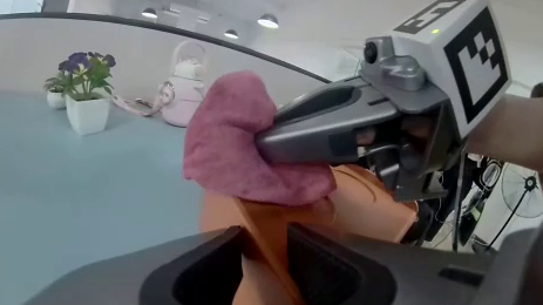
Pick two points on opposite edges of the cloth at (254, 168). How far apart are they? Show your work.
Physical size ≈ 9.7 cm
Edges: (202, 102), (283, 205)
Size in the image = sqrt((283 - 202)^2 + (205 - 102)^2) = 131 px
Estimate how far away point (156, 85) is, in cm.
51.6
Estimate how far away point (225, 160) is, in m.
0.11
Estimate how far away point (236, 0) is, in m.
4.47
